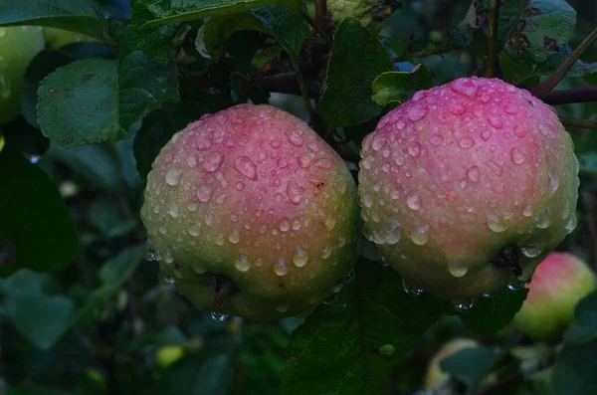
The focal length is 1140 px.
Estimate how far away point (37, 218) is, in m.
0.475
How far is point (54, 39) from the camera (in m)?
0.471
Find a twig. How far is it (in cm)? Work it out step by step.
Location: (303, 89)
Endpoints: (292, 57), (313, 118)
Span in the image = √((313 − 292)² + (118 − 57)²) = 65 px
Physical span ≈ 2.2 cm
Depth = focal length × physical span / span in the image = 1140 × 2.2 / 65 = 38.6 cm
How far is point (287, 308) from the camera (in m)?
0.366
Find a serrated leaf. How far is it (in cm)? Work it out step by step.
Location: (101, 98)
Endpoints: (38, 118), (175, 74)
Span in the image = √((175 − 38)² + (118 − 74)²) = 144 px
Physical span ≈ 4.9 cm
Depth = focal length × physical span / span in the image = 1140 × 4.9 / 144 = 38.8 cm
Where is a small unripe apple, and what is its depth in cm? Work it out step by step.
Location: (468, 187)
Endpoints: (382, 257), (557, 115)
Span in the image = √((557 − 382)² + (257 − 115)²) = 225 px
Physical span ≈ 6.7 cm
Depth = focal length × physical span / span in the image = 1140 × 6.7 / 225 = 33.9 cm
